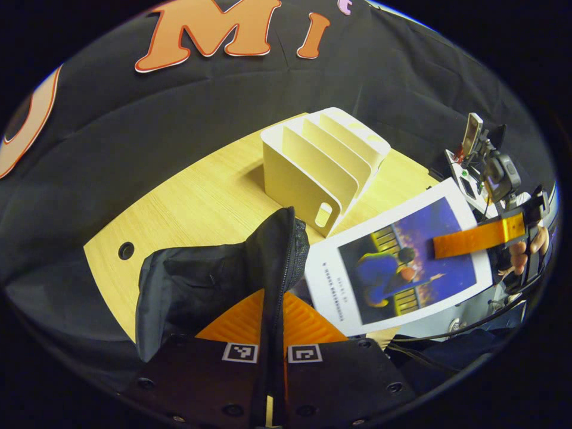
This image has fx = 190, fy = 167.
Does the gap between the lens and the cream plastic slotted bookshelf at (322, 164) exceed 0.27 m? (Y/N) Y
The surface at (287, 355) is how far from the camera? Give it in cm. about 6.1 cm
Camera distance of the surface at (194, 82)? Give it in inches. about 12.4 in
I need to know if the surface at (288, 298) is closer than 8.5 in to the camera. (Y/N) Y
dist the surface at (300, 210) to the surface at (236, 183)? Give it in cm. about 21.6 cm
